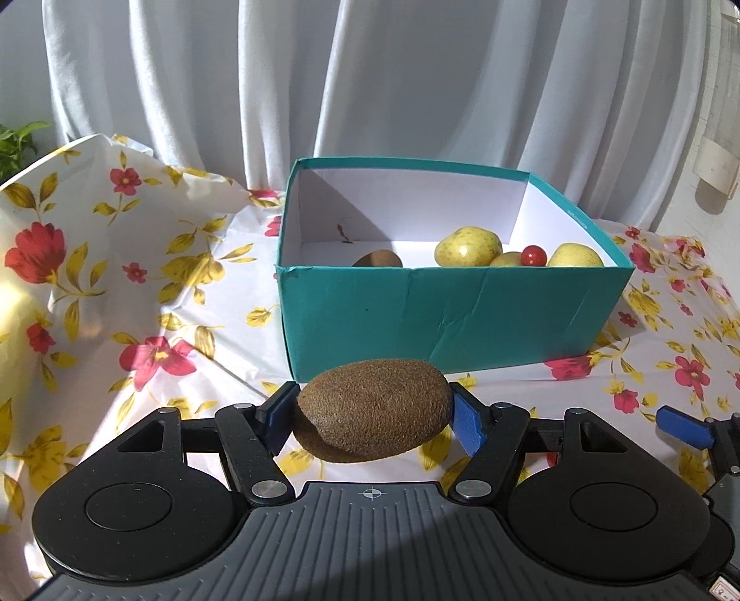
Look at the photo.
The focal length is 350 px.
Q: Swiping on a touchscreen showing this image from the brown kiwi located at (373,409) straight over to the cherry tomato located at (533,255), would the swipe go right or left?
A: Right.
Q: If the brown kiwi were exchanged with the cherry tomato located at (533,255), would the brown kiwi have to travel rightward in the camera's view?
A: Yes.
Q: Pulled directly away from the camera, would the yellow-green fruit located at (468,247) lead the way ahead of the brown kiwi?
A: Yes.
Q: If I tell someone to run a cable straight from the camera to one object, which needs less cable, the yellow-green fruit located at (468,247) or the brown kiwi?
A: The brown kiwi.
